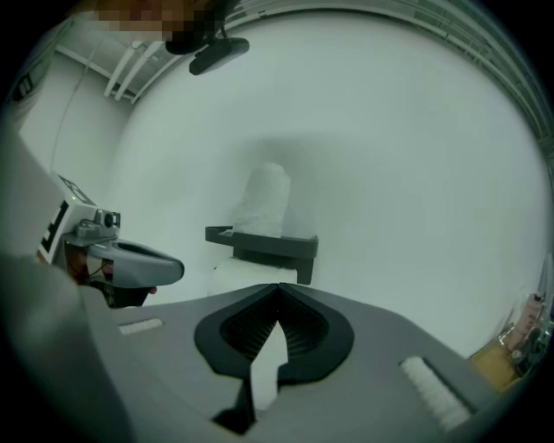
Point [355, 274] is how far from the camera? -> about 20.5 cm
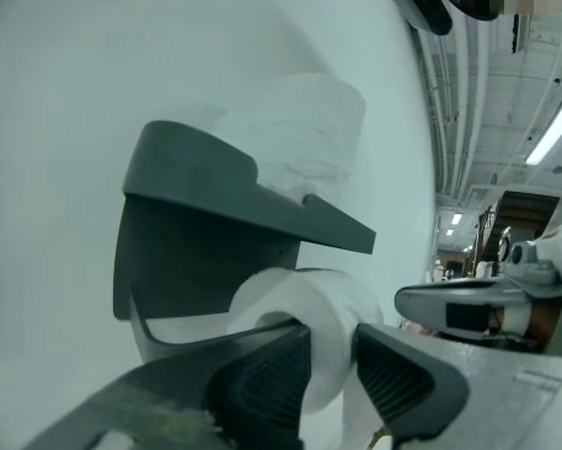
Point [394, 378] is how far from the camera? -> about 5.2 cm
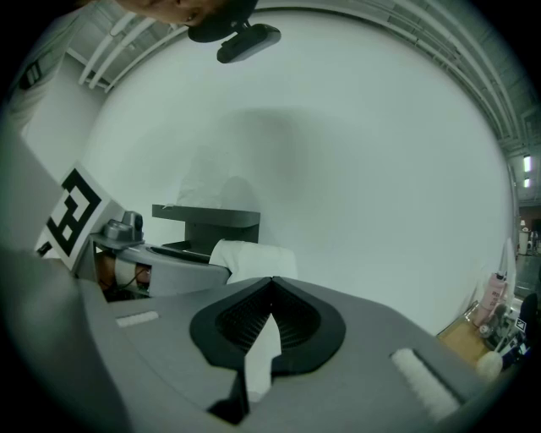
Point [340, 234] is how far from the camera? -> about 21.4 cm
